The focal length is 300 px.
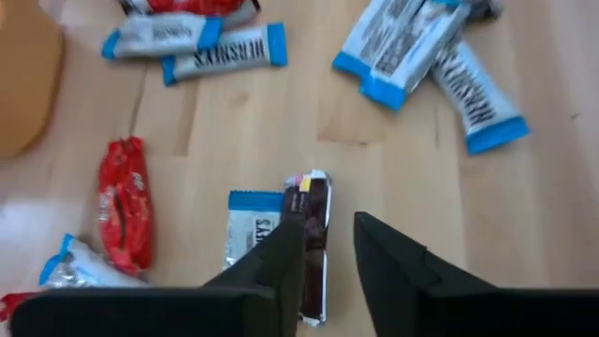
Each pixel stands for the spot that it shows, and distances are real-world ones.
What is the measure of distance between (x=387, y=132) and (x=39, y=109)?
0.242m

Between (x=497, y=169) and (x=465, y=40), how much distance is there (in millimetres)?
95

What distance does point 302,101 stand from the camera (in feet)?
0.686

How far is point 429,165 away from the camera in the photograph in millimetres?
189

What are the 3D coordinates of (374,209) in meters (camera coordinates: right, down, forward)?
(0.044, 0.023, 0.185)

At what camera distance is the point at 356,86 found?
0.209m

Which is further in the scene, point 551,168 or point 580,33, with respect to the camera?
point 580,33

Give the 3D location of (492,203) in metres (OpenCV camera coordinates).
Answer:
(0.114, 0.019, 0.180)

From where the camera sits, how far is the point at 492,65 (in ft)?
0.670

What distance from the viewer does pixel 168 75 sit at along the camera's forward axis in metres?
0.219

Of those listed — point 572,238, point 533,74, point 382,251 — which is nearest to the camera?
point 382,251

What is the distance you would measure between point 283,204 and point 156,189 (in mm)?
87

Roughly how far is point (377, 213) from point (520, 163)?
0.094 meters

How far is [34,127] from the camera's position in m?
0.208

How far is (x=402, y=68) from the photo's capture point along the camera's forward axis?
0.629 ft

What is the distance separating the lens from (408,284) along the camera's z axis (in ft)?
0.207

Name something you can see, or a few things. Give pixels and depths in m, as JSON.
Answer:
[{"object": "blue-and-white candy wrapper", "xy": [229, 52], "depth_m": 0.215}]

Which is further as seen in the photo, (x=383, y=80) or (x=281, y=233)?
(x=383, y=80)
